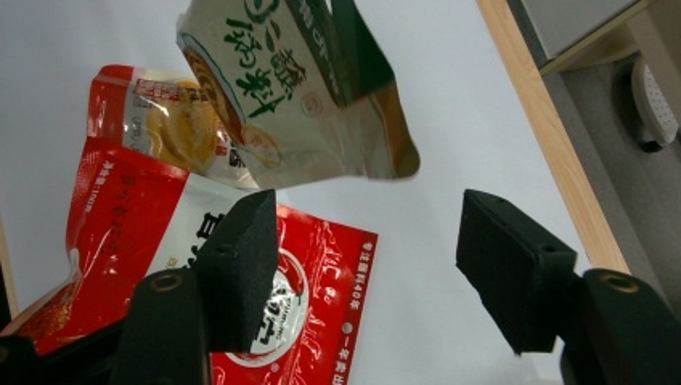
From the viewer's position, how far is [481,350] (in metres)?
0.316

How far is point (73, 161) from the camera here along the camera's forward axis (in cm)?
24.3

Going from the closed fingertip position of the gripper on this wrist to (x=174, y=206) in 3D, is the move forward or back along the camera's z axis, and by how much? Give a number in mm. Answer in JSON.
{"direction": "forward", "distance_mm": 135}

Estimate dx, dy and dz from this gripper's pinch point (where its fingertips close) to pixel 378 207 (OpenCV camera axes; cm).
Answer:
(2.6, 0.8, 20.5)

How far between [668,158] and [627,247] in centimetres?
59.3

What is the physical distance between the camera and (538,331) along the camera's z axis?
72 millimetres

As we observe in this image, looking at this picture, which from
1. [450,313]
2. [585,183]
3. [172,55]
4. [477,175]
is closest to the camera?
[172,55]

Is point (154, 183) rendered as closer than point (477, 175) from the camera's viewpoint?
Yes

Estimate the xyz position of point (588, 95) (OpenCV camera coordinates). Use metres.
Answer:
(1.080, -0.421, 1.503)

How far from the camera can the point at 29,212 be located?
0.744 ft

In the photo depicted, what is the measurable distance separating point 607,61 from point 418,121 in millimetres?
1767

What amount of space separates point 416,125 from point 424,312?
181 mm

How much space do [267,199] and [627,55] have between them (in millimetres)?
2110

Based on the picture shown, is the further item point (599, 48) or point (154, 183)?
point (599, 48)

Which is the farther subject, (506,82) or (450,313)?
(506,82)

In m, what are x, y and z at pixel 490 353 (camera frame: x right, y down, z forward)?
(0.138, 0.149, 0.318)

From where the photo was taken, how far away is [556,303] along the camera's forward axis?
0.070 meters

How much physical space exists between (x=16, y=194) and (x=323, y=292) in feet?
0.717

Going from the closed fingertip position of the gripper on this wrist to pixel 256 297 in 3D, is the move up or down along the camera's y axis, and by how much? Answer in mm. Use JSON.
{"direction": "down", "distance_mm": 18}

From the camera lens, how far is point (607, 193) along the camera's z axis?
1.380 m

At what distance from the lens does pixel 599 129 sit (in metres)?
1.467

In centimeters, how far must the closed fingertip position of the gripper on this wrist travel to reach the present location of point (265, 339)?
18.4

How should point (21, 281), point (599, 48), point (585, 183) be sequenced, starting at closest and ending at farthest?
point (21, 281) → point (585, 183) → point (599, 48)

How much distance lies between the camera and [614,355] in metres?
0.051

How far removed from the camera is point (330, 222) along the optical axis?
294 mm

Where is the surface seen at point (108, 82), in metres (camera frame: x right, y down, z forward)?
(-0.166, -0.078, 0.247)

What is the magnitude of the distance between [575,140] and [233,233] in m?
1.655
